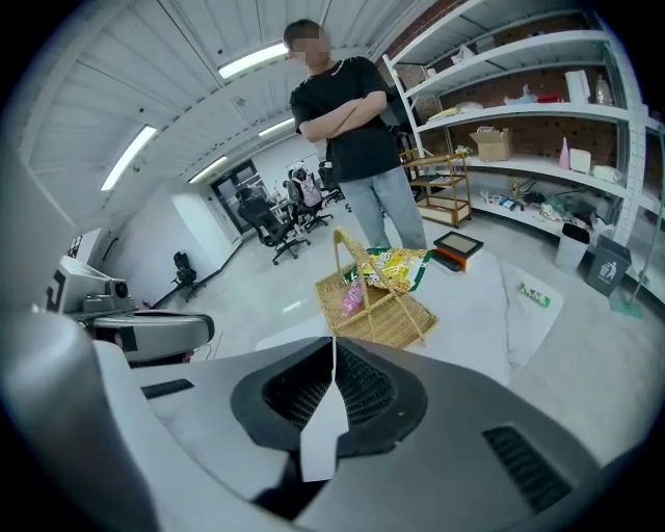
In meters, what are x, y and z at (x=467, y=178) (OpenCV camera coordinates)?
(1.214, -0.757, 1.092)

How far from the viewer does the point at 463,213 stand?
125.8 cm

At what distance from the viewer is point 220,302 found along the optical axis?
210.2 cm

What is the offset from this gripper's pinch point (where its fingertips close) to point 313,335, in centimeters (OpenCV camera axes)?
(-6.9, 21.0, 41.3)

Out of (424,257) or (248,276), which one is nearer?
(424,257)

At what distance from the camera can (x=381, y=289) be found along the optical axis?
31.2 centimetres

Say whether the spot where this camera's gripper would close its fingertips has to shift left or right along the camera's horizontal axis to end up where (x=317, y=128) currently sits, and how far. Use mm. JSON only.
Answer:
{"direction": "left", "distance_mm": 64}

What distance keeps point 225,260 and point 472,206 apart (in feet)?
17.82

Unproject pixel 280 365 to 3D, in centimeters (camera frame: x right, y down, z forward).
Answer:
(-3.0, 5.7, 7.4)

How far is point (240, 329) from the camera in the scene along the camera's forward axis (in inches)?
54.74

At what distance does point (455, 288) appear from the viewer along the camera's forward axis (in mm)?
431

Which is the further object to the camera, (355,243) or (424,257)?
(424,257)

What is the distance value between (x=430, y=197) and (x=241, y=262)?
12.725 feet

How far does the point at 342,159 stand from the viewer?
66.0cm

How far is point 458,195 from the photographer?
1.44 m

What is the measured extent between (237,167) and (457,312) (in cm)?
667.5

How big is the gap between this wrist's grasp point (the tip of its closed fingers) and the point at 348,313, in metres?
0.19

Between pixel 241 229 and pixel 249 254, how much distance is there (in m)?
2.55

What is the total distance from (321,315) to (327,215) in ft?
9.26

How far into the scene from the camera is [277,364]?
74 millimetres

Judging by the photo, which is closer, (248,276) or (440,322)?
(440,322)

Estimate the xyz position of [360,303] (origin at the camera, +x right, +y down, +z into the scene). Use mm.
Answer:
(49, 84, 295)

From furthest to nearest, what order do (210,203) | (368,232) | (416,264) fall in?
1. (210,203)
2. (368,232)
3. (416,264)

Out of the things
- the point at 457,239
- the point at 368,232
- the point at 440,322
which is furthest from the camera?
the point at 368,232

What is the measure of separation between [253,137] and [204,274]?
3.94 m

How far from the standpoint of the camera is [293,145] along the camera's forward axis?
471.9 cm

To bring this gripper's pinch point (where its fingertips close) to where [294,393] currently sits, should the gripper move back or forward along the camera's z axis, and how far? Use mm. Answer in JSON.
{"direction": "back", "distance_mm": 35}
